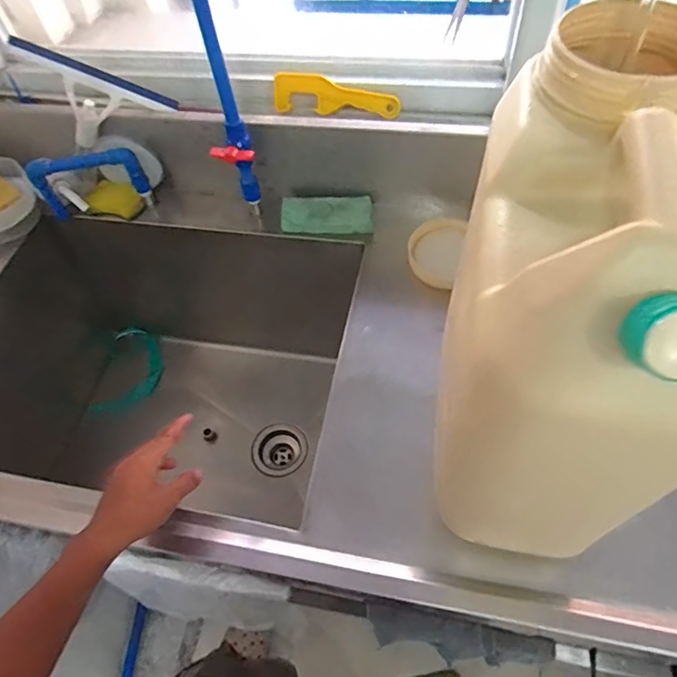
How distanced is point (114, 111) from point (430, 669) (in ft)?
4.57

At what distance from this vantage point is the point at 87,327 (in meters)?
1.17

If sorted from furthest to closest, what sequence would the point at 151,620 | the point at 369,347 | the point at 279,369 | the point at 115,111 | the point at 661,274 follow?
the point at 151,620, the point at 279,369, the point at 115,111, the point at 369,347, the point at 661,274

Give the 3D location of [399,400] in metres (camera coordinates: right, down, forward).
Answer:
(0.083, 0.085, 0.708)

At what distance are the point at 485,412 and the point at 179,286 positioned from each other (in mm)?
985

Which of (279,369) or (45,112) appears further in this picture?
(279,369)

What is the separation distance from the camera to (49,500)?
63.8 cm

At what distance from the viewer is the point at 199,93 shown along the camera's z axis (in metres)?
0.94

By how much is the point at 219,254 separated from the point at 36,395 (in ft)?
1.48

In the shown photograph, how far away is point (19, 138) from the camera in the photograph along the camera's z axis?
2.945 feet

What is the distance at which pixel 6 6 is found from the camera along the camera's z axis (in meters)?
0.95

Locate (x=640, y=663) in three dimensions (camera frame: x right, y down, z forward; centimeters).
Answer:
(49.4, 53.2, 85.0)

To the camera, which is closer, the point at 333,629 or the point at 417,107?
the point at 417,107

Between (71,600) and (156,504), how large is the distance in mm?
107

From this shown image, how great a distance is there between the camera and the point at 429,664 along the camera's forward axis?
128.9cm

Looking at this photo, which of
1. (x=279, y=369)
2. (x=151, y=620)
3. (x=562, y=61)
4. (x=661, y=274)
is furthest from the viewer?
(x=151, y=620)

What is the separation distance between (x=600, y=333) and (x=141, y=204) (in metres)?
0.85

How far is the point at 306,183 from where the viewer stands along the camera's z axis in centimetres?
92.2

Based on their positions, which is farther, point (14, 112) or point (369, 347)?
point (14, 112)

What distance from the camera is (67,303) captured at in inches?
44.22

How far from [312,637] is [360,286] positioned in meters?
0.90

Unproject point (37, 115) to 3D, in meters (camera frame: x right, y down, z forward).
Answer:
(-0.504, -0.373, 0.871)

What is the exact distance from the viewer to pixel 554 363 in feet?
0.92
